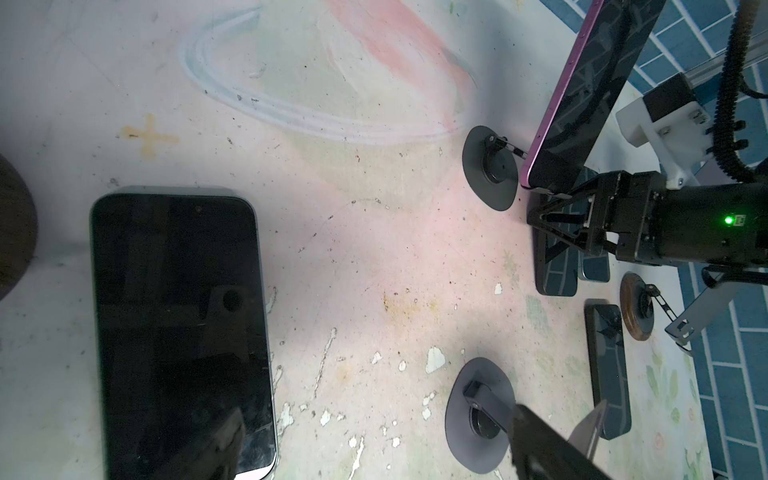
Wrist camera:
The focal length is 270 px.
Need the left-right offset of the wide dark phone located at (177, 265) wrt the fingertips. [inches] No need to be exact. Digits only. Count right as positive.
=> -4
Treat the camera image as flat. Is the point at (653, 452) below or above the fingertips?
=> below
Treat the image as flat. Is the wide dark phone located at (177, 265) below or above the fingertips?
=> above
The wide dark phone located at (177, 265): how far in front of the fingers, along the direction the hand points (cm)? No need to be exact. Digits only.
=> 6
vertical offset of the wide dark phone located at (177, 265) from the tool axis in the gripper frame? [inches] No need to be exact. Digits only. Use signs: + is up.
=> 1
